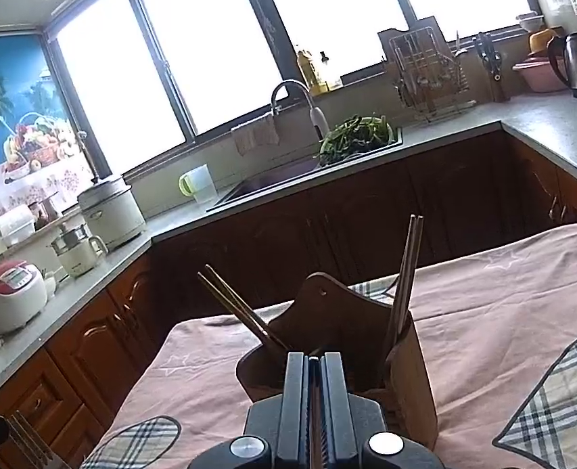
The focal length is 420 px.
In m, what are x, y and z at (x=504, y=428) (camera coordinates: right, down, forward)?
(0.198, 0.177, 0.316)

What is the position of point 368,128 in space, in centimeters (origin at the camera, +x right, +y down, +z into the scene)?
(30.5, -41.3, 156.1)

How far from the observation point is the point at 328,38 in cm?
193.9

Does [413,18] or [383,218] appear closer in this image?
[383,218]

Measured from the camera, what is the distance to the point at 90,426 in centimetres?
113.4

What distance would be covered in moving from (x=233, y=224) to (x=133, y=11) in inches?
60.51

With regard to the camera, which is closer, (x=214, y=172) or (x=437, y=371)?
(x=437, y=371)

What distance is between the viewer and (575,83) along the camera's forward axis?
1.10 meters

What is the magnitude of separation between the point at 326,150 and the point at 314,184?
0.27m

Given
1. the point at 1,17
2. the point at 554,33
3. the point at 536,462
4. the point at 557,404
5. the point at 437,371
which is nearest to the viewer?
the point at 536,462

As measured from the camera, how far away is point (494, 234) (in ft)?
4.40

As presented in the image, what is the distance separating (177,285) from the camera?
1760 millimetres

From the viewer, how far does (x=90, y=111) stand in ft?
7.83

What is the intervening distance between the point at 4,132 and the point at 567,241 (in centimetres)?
239.4

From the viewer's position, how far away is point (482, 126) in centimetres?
122.1

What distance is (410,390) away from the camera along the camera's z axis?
299mm

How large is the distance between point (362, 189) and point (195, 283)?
807 mm

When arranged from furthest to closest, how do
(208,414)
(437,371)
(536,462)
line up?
(208,414) > (437,371) > (536,462)

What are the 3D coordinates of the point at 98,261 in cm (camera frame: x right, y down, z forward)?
(-82.4, 10.9, 167.3)

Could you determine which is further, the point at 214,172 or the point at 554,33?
the point at 214,172

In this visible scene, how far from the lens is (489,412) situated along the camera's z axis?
34.2 cm

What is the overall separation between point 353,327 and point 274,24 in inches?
78.56

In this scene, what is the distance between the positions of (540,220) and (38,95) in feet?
8.49
